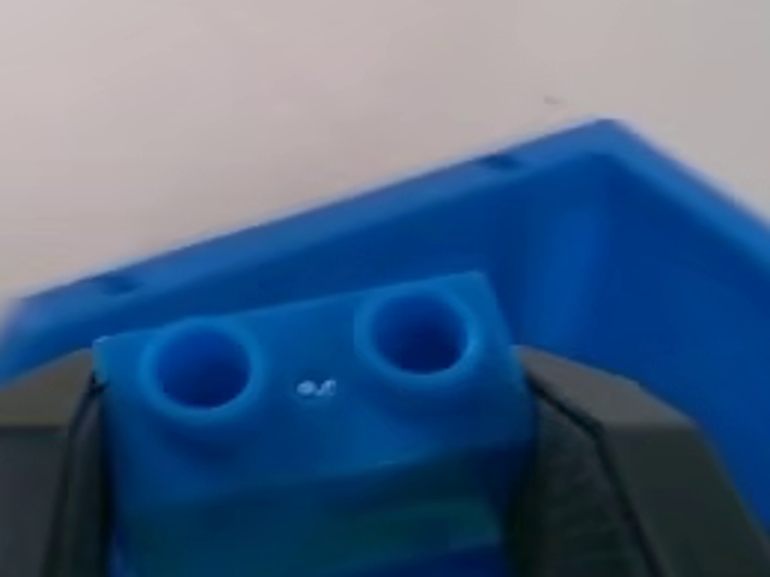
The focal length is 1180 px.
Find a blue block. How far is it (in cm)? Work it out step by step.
Position in the image: (322, 438)
Edges: (113, 476), (530, 408)
Size in the image = √((530 − 113)² + (476 − 408)²) = 423 px
Actual size ≈ 3.1 cm
Distance from the camera = focal length × actual size / size in the image = 1180 × 3.1 / 423 = 8.6 cm
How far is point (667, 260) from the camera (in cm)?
23.6
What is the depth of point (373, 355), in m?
0.089
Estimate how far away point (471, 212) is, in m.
0.237
